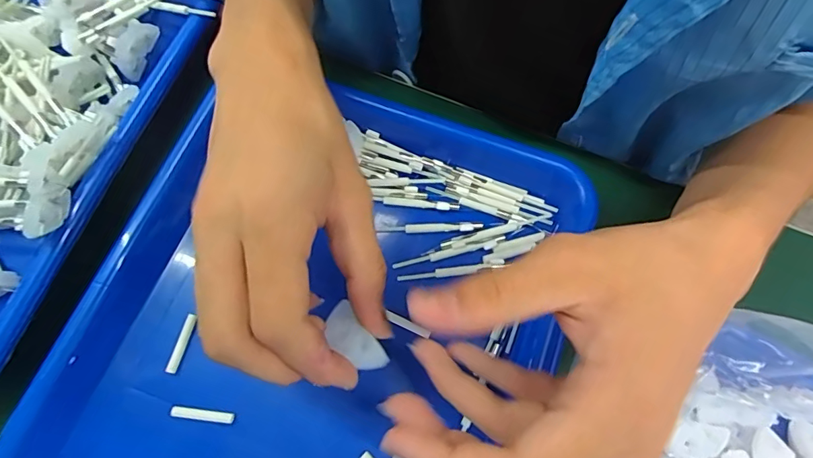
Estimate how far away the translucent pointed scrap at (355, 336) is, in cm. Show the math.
Endpoints: (336, 305), (382, 367)
Physical size ≈ 3.5 cm
Size in the image = √((382 - 336)² + (367 - 305)²) = 77 px
Focal length ≈ 470 px
Depth = focal length × physical size / size in the image = 470 × 3.5 / 77 = 21.4 cm
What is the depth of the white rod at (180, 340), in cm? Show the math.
Endpoints: (194, 314), (169, 374)
Physical size ≈ 3.7 cm
Size in the image = √((194 - 169)² + (374 - 314)²) = 65 px
Depth = focal length × physical size / size in the image = 470 × 3.7 / 65 = 26.8 cm
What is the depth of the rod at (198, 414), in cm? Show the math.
Endpoints: (170, 411), (234, 419)
Physical size ≈ 3.5 cm
Size in the image = √((234 - 170)² + (419 - 411)²) = 64 px
Depth = focal length × physical size / size in the image = 470 × 3.5 / 64 = 25.7 cm
